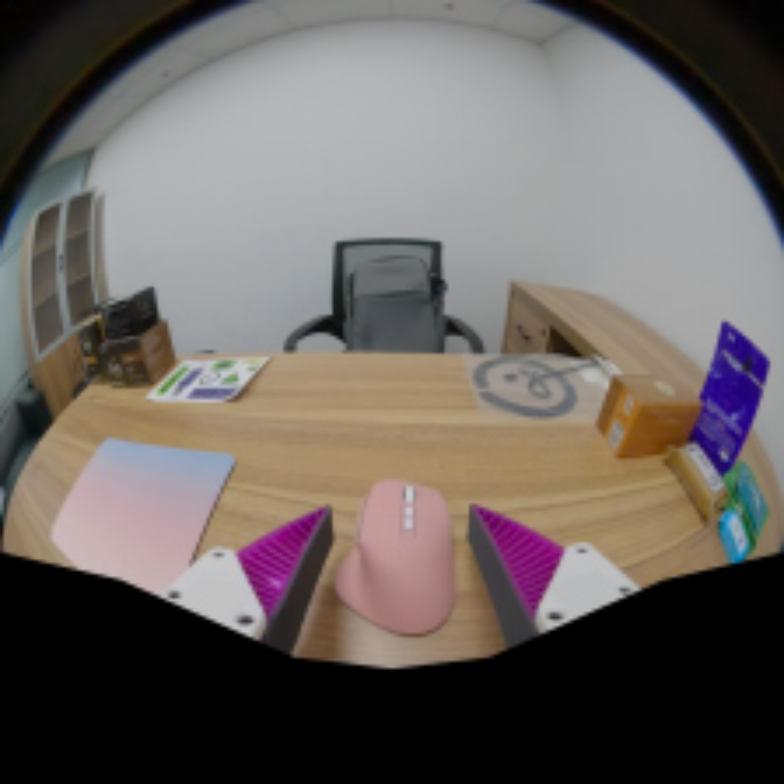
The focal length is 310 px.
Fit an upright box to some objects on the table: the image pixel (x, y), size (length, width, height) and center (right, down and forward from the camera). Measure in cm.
1. pink computer mouse: [400, 568], [10.3, 7.6, 3.9], [1.0, 10.9, 18.3] cm

